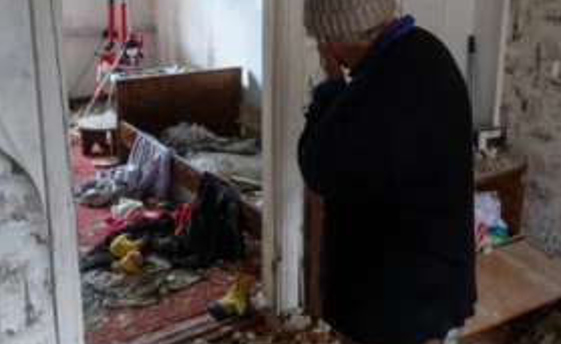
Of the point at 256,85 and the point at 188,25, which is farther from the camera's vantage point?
the point at 188,25

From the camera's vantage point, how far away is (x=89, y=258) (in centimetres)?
365

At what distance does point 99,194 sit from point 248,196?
3.56ft

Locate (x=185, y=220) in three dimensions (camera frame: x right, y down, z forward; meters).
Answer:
(-0.49, 0.26, 3.86)

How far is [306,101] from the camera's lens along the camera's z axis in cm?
278

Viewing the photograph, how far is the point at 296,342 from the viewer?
2.84 meters

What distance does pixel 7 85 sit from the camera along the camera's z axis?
2185 millimetres

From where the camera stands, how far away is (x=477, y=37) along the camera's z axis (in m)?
3.19

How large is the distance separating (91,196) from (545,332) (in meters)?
2.85

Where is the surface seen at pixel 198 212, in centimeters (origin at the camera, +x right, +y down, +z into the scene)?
(-41, 21, 372)

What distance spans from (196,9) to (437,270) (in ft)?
17.5

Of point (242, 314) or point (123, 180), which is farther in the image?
point (123, 180)

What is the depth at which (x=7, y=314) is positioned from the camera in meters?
2.40

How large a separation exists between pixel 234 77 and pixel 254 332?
293cm

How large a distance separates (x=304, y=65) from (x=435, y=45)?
127 cm

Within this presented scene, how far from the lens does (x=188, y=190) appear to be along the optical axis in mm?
4247

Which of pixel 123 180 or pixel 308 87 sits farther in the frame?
pixel 123 180

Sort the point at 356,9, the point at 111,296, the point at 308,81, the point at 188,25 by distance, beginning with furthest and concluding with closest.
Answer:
1. the point at 188,25
2. the point at 111,296
3. the point at 308,81
4. the point at 356,9

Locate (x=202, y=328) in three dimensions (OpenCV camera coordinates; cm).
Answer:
(-31, 65, 297)

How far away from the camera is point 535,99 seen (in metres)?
2.98

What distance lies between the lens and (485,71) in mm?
3165

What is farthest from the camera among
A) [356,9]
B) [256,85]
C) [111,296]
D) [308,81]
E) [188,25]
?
[188,25]

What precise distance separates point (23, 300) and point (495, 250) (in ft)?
5.77
